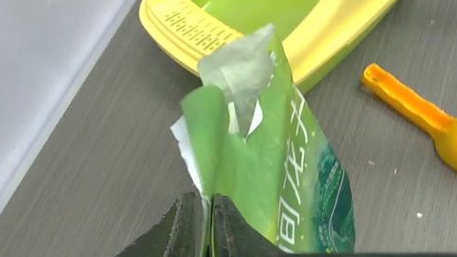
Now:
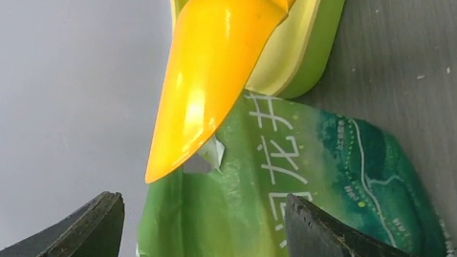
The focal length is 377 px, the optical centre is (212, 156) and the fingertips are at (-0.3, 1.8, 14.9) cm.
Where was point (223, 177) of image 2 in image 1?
[247, 150]
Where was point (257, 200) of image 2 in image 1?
[273, 196]
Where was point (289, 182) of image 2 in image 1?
[290, 194]
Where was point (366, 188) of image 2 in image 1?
[331, 237]
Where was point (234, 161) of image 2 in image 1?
[262, 141]
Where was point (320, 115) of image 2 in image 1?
[327, 146]
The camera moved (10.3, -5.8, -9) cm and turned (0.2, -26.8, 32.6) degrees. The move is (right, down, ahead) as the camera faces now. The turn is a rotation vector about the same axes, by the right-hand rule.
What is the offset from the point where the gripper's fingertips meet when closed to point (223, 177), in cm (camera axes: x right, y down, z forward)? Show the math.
In image 1: (247, 150)
Lens distortion: small
With the camera's turn undone = (247, 150) rotated by (-0.2, 26.8, -32.6) degrees = (426, 74)
Shift in x = 426 − 223 = 203 px
Pixels from centre = 426 − 212 = 214 px
Depth = (focal length × move right − pixels from centre × move ahead) / shift = (377 × 10.3 − 214 × (-9)) / 203 = (3883.1 − (-1926)) / 203 = 5809.1 / 203 = 28.6 cm
Right of the camera = (x − centre x) × depth / focal length = (223 − 212) × 28.6 / 377 = 0.8 cm
Down from the camera = (y − centre y) × depth / focal length = (177 − 156) × 28.6 / 377 = 1.6 cm
From the fingertips = (right, down, depth) − fingertips = (0.8, 1.6, 28.6) − (-0.3, 1.8, 14.9) = (1.1, -0.2, 13.7) cm
Would the fingertips close on that exact spot? no
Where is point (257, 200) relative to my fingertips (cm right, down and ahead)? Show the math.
In image 1: (273, 196)
Lens distortion: small
With the camera's turn undone = (273, 196) rotated by (-0.2, 26.8, -32.6) degrees = (491, 101)
Shift in x = 491 − 257 = 234 px
Pixels from centre = 491 − 212 = 279 px
Depth = (focal length × move right − pixels from centre × move ahead) / shift = (377 × 10.3 − 279 × (-9)) / 234 = (3883.1 − (-2511)) / 234 = 6394.1 / 234 = 27.3 cm
Right of the camera = (x − centre x) × depth / focal length = (257 − 212) × 27.3 / 377 = 3.3 cm
Down from the camera = (y − centre y) × depth / focal length = (200 − 156) × 27.3 / 377 = 3.2 cm
From the fingertips = (right, down, depth) − fingertips = (3.3, 3.2, 27.3) − (-0.3, 1.8, 14.9) = (3.6, 1.4, 12.4) cm
Would the fingertips close on that exact spot? no
